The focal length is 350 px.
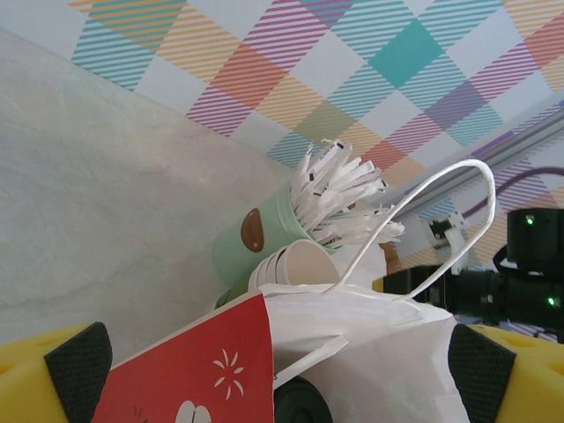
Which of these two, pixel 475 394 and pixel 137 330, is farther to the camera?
pixel 137 330

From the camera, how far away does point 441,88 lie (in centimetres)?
60.2

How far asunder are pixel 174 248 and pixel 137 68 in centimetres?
26.9

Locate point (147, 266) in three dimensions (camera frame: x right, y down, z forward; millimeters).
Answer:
(-153, 64, 409)

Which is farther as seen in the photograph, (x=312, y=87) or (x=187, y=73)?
(x=312, y=87)

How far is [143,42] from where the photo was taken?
1.532 feet

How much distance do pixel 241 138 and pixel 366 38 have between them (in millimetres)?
267

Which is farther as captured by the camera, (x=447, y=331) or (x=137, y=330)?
(x=137, y=330)

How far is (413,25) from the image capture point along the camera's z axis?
495 millimetres

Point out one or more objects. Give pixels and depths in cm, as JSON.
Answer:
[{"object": "black lid", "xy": [304, 406], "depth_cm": 30.1}]

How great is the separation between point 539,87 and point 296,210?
571mm

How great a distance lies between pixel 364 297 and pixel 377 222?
14.4 centimetres

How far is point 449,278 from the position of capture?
403 mm

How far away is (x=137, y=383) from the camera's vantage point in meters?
0.211

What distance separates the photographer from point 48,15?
0.423m

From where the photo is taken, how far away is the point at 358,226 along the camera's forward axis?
0.359 m

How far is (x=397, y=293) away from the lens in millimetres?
417

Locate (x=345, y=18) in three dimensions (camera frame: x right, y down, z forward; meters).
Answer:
(0.094, -0.268, 0.474)
